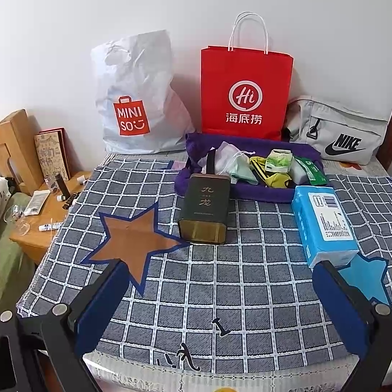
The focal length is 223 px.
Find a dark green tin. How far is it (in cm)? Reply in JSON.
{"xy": [204, 208], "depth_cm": 36.5}
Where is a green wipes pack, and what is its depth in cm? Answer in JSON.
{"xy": [311, 172], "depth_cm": 49.1}
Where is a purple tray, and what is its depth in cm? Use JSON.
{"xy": [261, 193], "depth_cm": 45.8}
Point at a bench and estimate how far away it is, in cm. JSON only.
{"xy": [261, 378], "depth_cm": 22.5}
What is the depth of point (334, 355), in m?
0.239
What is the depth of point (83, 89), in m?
0.586
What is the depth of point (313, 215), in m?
0.372
